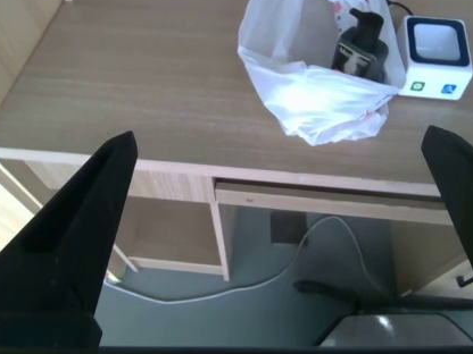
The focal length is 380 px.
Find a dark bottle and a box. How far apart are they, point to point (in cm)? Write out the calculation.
Dark bottle: at (361, 55), depth: about 47.5 cm
Box: at (431, 36), depth: about 54.1 cm
Gap in the image plane: about 13.0 cm
Depth gap = 54.1 - 47.5 = 6.6 cm
Distance = sqrt(gap in the image plane^2 + depth gap^2) = sqrt(13.0^2 + 6.6^2) = 14.6 cm
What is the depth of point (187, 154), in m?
0.50
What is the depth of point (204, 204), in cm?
109.6
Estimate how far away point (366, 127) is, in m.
0.49
